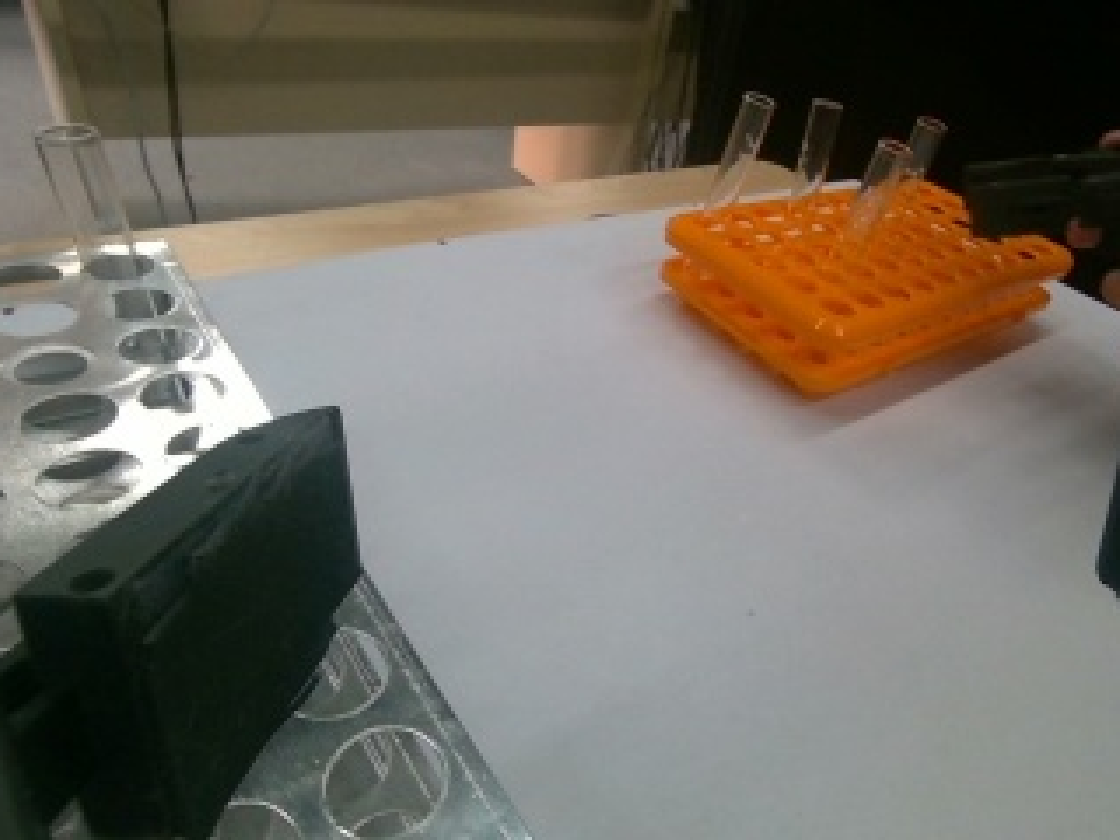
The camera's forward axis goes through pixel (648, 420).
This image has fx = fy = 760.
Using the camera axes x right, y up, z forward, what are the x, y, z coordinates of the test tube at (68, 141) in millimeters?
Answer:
(-155, 75, 202)
